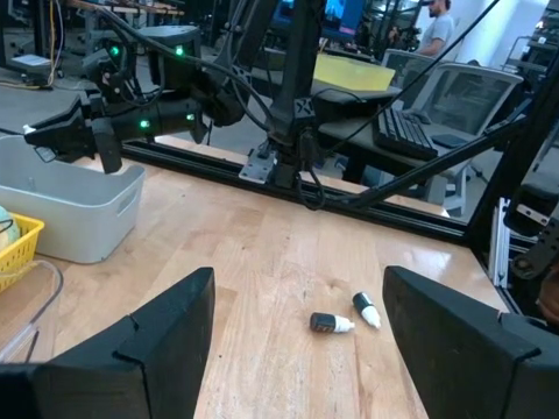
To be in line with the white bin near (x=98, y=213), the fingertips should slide 7.3 in to the left.
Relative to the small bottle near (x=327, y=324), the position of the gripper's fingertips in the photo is higher.
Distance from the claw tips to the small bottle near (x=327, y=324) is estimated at 12.8 in.
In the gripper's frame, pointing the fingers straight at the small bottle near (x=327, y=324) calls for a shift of 2.4 in to the right and 7.8 in down.
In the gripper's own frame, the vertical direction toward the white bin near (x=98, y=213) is down.
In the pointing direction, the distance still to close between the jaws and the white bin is 10.9 in.
